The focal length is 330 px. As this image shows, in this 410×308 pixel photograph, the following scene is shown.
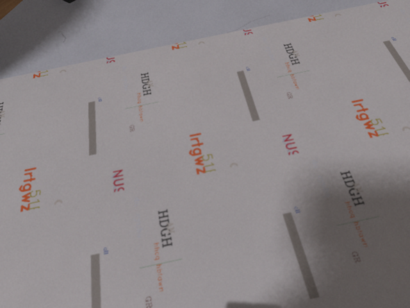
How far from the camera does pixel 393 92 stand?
122mm

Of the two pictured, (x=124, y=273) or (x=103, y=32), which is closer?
(x=124, y=273)

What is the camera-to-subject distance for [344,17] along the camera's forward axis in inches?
5.62

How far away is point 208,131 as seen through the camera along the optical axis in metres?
0.120

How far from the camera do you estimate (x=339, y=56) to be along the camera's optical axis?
0.132 meters

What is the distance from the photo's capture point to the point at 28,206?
11.2cm

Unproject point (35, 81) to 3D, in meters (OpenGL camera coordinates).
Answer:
(-0.073, 0.031, -0.140)

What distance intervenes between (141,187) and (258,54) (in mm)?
73

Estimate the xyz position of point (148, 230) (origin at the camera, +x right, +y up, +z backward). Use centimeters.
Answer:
(-1.8, -2.4, -10.4)

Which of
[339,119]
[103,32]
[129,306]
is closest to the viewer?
[129,306]

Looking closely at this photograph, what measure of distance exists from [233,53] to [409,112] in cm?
7.1

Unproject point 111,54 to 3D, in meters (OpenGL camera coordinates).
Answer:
(-0.042, 0.044, -0.144)

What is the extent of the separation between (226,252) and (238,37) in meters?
0.092

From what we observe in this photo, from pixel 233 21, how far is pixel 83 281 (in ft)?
0.398

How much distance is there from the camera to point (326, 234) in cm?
9.9

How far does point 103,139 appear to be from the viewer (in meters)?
0.123

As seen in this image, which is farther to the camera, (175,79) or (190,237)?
(175,79)

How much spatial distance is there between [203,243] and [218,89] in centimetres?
6.1

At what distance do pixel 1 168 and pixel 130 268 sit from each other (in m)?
0.064

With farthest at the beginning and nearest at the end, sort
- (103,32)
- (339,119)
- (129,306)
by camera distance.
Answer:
(103,32), (339,119), (129,306)

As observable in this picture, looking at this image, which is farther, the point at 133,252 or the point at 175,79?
the point at 175,79

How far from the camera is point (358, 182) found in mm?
106

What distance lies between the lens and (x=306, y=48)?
13.6 centimetres
